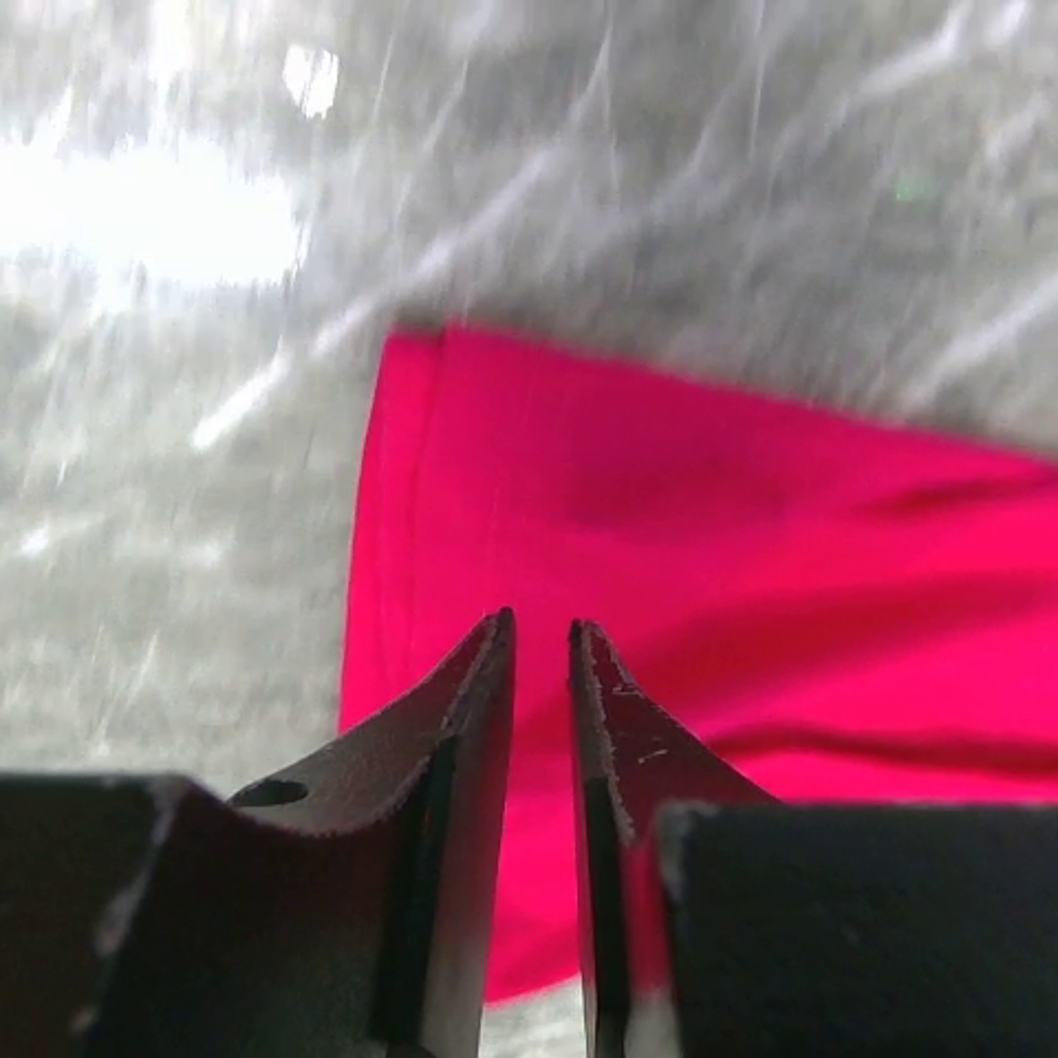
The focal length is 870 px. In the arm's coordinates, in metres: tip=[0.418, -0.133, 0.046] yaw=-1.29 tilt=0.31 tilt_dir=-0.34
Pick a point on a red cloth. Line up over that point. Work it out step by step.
Red cloth: at (882, 616)
Going straight down, the gripper lands at: (518, 528)
Gap right in the picture ≈ 0.082 m
Gap up in the picture ≈ -0.029 m
Picture right, in the arm's axes = (cos(yaw), sin(yaw)) = (cos(-1.29), sin(-1.29)) = (0.277, -0.961)
Picture up, in the arm's axes = (-sin(yaw), cos(yaw)) = (0.961, 0.277)
Move = gap right * picture right + gap up * picture up = 0.082 * (0.277, -0.961) + (-0.029) * (0.961, 0.277) = (-0.005, -0.087) m
Target = tip + move = (0.418, -0.133) + (-0.005, -0.087) = (0.413, -0.220) m
Distance to move = sqrt((-0.005)^2 + (-0.087)^2) = 0.087 m
Lined up before the move (within 0.02 m)? 0.087 >= 0.02, so no
